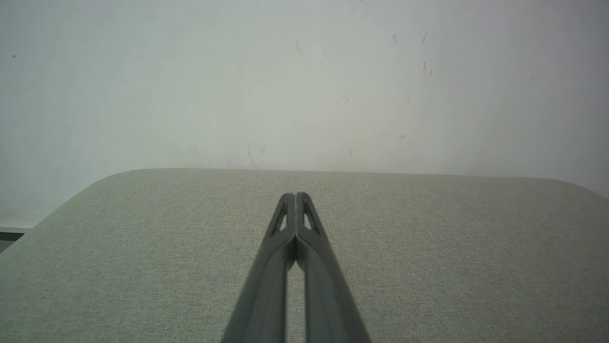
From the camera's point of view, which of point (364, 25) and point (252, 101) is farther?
point (252, 101)

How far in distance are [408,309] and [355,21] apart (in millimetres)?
500

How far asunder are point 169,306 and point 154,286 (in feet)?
0.104

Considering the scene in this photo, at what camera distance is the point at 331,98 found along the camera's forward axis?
0.548 m

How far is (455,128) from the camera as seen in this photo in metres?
0.587

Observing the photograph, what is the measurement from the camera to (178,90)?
1.753 ft

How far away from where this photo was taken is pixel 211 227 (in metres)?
0.306

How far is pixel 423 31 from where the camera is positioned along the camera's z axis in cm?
48.2

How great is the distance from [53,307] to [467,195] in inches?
22.47

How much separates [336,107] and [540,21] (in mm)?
471

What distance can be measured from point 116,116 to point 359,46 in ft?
1.945

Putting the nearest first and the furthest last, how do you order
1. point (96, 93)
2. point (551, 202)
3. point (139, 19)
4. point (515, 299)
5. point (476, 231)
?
point (515, 299)
point (476, 231)
point (551, 202)
point (139, 19)
point (96, 93)

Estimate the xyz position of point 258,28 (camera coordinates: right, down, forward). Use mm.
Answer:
(-94, -282, 478)

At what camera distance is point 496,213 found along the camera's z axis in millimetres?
356

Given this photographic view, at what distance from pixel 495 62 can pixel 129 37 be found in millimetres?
798

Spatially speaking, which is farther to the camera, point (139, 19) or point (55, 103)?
point (55, 103)

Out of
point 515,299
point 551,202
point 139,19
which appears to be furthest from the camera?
point 139,19

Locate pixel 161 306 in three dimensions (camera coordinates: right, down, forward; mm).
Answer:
(-134, 131, 215)

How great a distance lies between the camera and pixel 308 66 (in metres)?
0.514

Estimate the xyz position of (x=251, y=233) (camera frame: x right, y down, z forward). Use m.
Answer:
(-0.065, 0.085, 0.297)

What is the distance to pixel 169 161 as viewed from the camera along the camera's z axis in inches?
24.48

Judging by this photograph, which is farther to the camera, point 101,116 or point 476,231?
point 101,116

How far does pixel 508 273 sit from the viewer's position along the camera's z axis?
0.834ft
